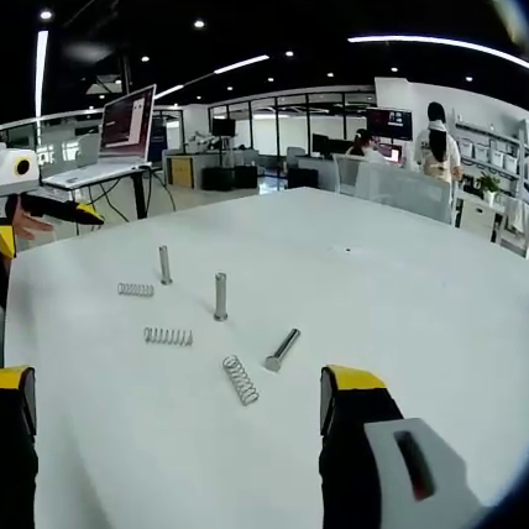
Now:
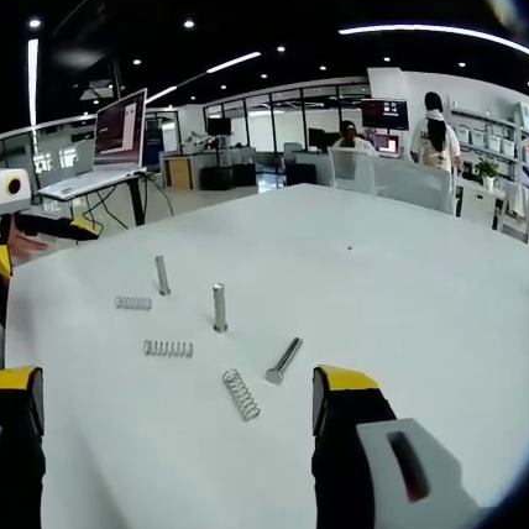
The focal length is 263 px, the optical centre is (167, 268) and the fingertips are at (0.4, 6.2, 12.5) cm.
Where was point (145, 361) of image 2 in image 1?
[144, 348]
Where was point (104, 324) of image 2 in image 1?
[105, 311]
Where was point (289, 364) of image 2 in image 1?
[287, 353]
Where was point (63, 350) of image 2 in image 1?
[62, 338]
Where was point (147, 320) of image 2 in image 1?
[149, 307]
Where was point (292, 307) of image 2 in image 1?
[290, 301]
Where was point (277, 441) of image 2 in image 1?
[275, 429]
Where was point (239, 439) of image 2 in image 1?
[236, 426]
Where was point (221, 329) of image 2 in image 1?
[221, 318]
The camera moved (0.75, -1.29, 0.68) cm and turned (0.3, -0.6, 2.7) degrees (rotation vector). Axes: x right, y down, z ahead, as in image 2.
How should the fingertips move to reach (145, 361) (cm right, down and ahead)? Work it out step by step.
In image 1: (144, 348)
Lens distortion: too large to triangulate
Estimated depth ≈ 27.2 cm
Right of the camera ≈ -2.4 cm
Down from the camera ≈ 10.1 cm
From the fingertips = (right, down, depth) - fingertips = (-2.4, 10.1, 27.2) - (0.4, 6.2, 12.5) = (-2.8, 3.9, 14.7) cm
Would closing now pinch that exact spot? no
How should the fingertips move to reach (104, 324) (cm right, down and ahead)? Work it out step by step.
In image 1: (105, 311)
Lens distortion: small
Corrected for the turn = (105, 311) rotated by (-0.3, 0.6, -2.7) degrees = (110, 315)
Parallax in y = 315 - 324 = -9 px, too small to triangulate
Estimated depth ≈ 34.5 cm
Right of the camera ≈ -8.6 cm
Down from the camera ≈ 7.7 cm
From the fingertips = (right, down, depth) - fingertips = (-8.6, 7.7, 34.5) - (0.4, 6.2, 12.5) = (-9.0, 1.5, 22.0) cm
Would closing now pinch that exact spot? no
